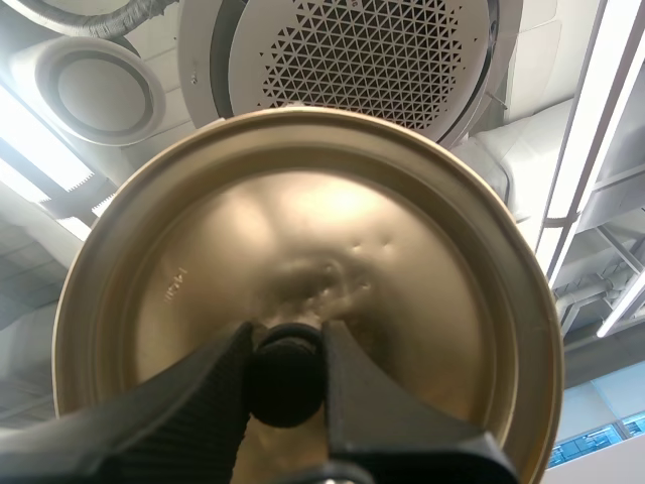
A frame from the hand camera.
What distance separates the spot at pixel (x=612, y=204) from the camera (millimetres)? around 1862 millimetres
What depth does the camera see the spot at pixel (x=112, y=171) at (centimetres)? around 139.8 centimetres
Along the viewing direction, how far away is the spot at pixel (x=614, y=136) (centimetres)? around 150.6 centimetres
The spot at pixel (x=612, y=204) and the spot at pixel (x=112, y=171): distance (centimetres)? around 218.7 centimetres
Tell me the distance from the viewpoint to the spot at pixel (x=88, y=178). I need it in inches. around 48.6 inches
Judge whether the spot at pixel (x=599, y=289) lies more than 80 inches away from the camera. yes
